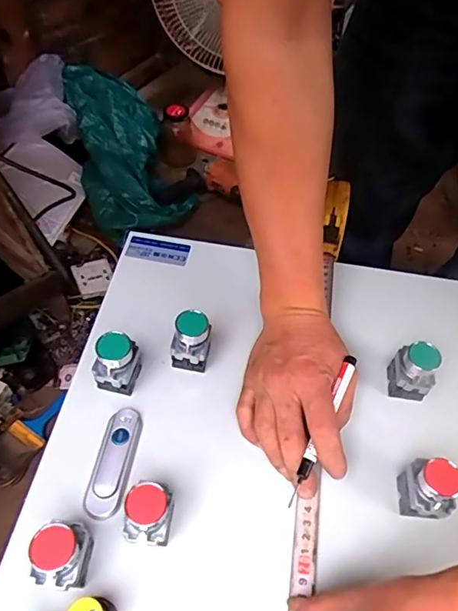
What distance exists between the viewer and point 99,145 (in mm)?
1190

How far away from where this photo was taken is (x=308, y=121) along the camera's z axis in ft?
1.237

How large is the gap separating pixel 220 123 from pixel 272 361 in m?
1.117

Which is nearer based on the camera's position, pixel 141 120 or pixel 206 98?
pixel 141 120

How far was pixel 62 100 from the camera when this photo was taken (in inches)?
47.21

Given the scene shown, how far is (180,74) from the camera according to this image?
1.585 meters

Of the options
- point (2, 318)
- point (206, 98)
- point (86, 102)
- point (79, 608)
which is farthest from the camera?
point (206, 98)

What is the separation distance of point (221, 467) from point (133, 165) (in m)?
0.913

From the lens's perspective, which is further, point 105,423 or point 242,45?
point 105,423

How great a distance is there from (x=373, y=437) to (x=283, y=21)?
0.326 m

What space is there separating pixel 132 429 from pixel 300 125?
27.4 centimetres

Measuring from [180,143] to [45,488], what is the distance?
43.37 inches

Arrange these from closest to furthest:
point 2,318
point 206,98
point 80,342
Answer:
1. point 2,318
2. point 80,342
3. point 206,98

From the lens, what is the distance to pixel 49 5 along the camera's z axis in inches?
45.96

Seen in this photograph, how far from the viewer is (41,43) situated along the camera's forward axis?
3.911 ft

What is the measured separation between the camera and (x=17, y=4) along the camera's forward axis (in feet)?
3.573

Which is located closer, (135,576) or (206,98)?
(135,576)

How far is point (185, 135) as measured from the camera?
1.328 meters

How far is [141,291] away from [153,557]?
0.243 meters

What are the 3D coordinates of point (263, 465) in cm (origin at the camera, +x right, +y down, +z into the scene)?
(2.8, 13.0, 39.8)

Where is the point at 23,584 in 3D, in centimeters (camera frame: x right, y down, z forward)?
(-13.8, 18.8, 33.5)

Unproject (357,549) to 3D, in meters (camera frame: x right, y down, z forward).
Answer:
(0.100, 0.188, 0.375)

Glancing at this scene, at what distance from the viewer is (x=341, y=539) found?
376 mm
